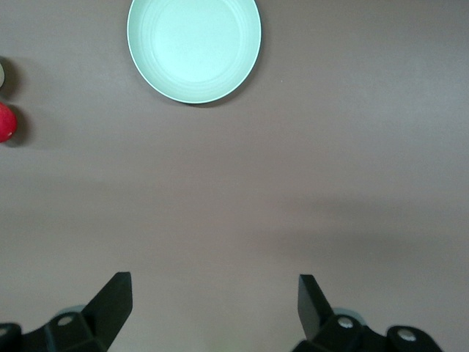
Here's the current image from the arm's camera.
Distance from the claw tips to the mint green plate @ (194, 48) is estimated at 17.5 in.
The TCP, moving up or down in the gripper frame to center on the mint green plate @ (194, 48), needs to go 9.7 in up.
